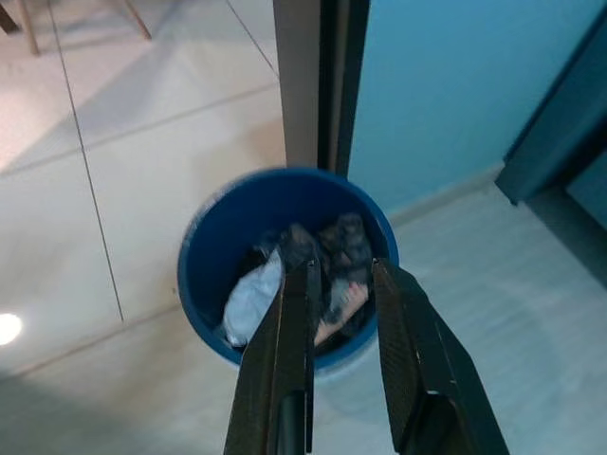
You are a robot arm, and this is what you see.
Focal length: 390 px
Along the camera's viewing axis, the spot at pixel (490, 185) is 91.7 centimeters out.
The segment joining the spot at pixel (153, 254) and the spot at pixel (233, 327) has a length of 36.9 centimeters.
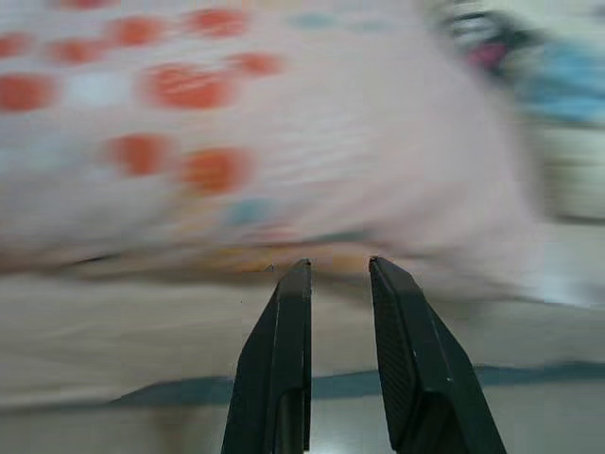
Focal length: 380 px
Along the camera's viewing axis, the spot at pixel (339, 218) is 26.7 centimeters out.
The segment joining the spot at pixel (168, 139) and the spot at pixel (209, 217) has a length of 5.8 centimeters.
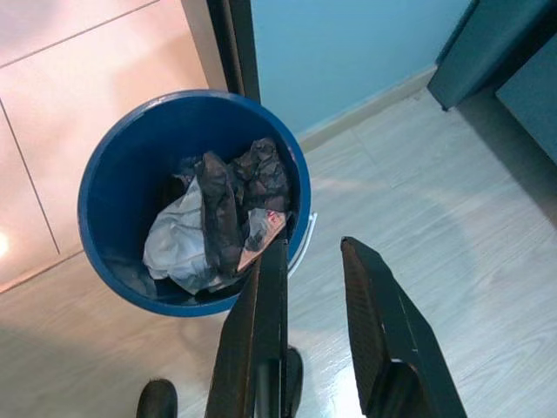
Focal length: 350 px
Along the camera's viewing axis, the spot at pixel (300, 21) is 42.9 centimeters out.
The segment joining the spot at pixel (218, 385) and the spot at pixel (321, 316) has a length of 64.1 centimeters.
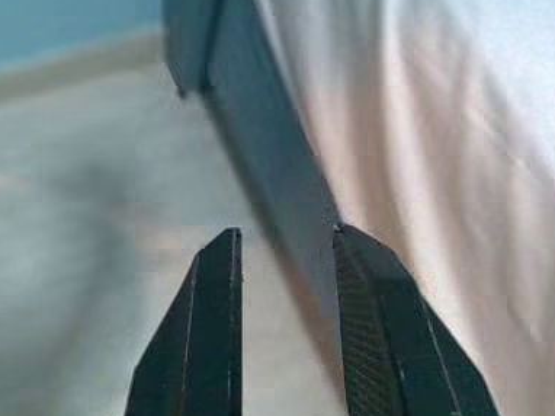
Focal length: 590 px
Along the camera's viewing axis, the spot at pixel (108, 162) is 84.8 centimeters out.
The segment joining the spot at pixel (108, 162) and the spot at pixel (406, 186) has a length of 56.4 centimeters.
